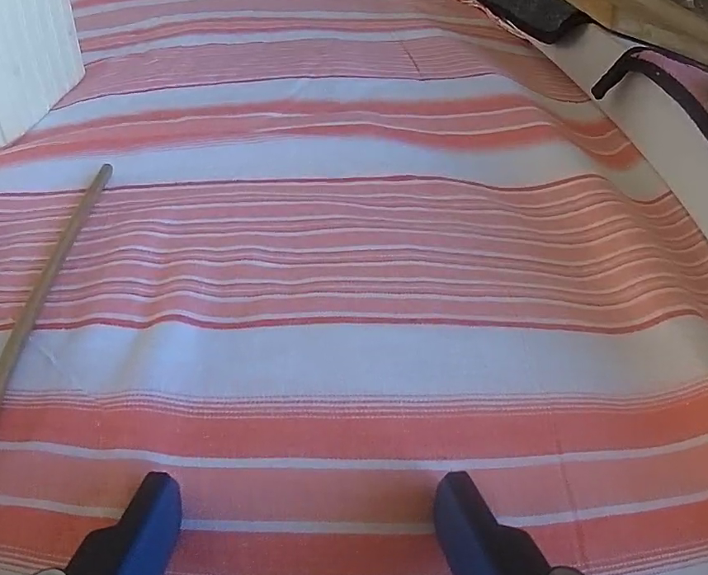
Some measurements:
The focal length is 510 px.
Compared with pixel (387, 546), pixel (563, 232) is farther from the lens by 3.5 in.
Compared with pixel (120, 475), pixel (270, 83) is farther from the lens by 6.6 in.
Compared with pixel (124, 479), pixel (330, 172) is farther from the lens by 4.0 in.
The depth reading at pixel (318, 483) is 4.7 in.
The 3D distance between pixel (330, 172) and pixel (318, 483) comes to 5.5 in.
